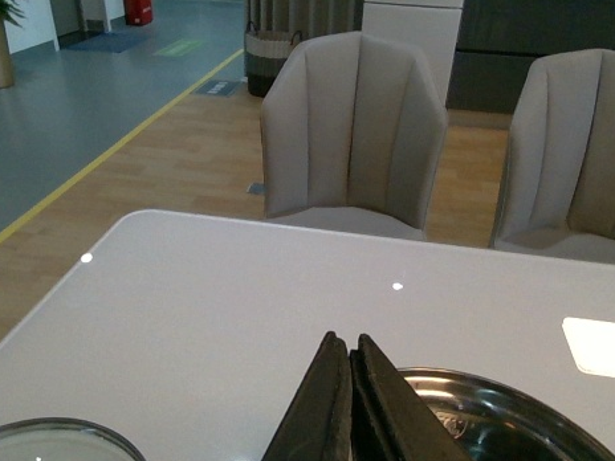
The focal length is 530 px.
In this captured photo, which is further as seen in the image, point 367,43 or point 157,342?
point 367,43

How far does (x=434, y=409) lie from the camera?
0.378 metres

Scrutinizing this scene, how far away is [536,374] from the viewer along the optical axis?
59.6 cm

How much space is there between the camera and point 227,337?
0.630 meters

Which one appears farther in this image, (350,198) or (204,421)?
(350,198)

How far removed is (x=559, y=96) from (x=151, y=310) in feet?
3.708

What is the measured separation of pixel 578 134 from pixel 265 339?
1.087 metres

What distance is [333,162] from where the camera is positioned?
151.1cm

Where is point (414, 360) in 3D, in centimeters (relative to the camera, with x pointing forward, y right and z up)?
(60.7, 12.2, -15.0)

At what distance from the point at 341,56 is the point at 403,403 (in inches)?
56.10

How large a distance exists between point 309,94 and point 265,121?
5.72 inches

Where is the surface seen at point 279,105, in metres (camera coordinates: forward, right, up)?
(1.373, -0.074, 0.324)

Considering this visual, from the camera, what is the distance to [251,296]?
2.295ft

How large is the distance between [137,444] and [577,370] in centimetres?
48.5

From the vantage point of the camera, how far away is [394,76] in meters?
1.388

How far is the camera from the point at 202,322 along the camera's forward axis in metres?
0.652

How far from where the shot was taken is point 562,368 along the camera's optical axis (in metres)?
0.605

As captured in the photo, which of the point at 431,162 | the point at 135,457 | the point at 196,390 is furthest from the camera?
the point at 431,162

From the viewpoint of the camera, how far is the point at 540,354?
0.623 metres

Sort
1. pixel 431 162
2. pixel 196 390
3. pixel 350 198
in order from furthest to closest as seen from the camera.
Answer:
pixel 350 198, pixel 431 162, pixel 196 390

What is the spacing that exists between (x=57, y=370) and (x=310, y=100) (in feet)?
3.394

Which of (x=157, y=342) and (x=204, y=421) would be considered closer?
(x=204, y=421)

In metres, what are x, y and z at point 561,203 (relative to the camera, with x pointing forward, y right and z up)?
(1.424, 0.680, 0.073)
